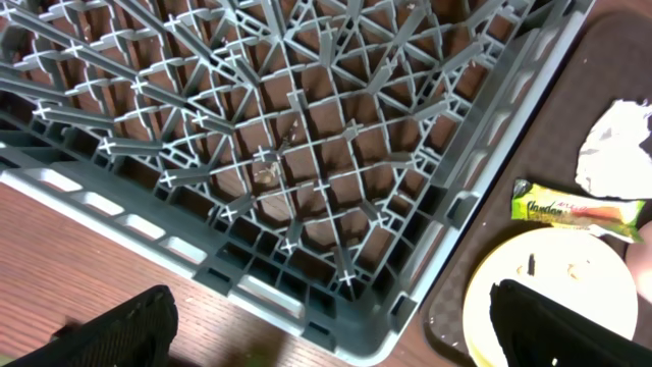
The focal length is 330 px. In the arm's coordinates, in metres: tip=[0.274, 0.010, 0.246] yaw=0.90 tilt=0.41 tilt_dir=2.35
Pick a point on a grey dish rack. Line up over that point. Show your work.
Grey dish rack: at (342, 301)
Spot straight below the gripper: (315, 204)
Gap right in the picture ≈ 0.029 m
Gap up in the picture ≈ -0.099 m
Picture right, in the arm's axes = (cos(yaw), sin(yaw)) = (cos(0.90), sin(0.90)) = (0.622, 0.783)
Picture up, in the arm's axes = (-sin(yaw), cos(yaw)) = (-0.783, 0.622)
Move = gap right × picture right + gap up × picture up = 0.029 × (0.622, 0.783) + (-0.099) × (-0.783, 0.622) = (0.096, -0.039) m
New position = tip + move = (0.274, 0.010) + (0.096, -0.039) = (0.370, -0.029) m
Length of the move = √(0.096² + (-0.039)²) = 0.104 m
Lined up before moving (within 0.02 m)? 0.104 ≥ 0.02, so no
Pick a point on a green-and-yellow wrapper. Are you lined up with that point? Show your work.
Green-and-yellow wrapper: at (542, 204)
Spot straight below the gripper: (315, 204)
Gap right in the picture ≈ 0.242 m
Gap up in the picture ≈ 0.001 m
Picture right, in the arm's axes = (cos(yaw), sin(yaw)) = (cos(0.90), sin(0.90)) = (0.622, 0.783)
Picture up, in the arm's axes = (-sin(yaw), cos(yaw)) = (-0.783, 0.622)
Move = gap right × picture right + gap up × picture up = 0.242 × (0.622, 0.783) + 0.001 × (-0.783, 0.622) = (0.150, 0.190) m
New position = tip + move = (0.274, 0.010) + (0.150, 0.190) = (0.424, 0.200) m
Length of the move = √(0.150² + 0.190²) = 0.242 m
Lined up (within 0.02 m)? 0.242 ≥ 0.02, so no
